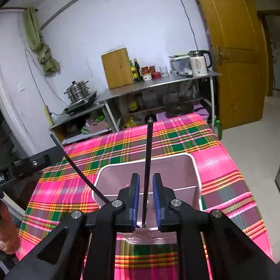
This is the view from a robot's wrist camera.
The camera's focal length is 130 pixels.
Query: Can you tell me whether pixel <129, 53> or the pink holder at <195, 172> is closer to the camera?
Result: The pink holder at <195, 172>, it seems.
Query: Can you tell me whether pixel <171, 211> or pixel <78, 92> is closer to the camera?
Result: Pixel <171, 211>, it seems.
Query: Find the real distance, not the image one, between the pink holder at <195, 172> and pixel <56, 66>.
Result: Best guess: 188 cm.
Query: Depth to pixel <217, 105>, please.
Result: Estimated at 128 cm.
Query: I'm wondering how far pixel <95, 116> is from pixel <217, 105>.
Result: 133 cm
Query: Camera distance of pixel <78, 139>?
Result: Close to 137 cm.
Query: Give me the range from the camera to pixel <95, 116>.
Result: Around 130 cm.
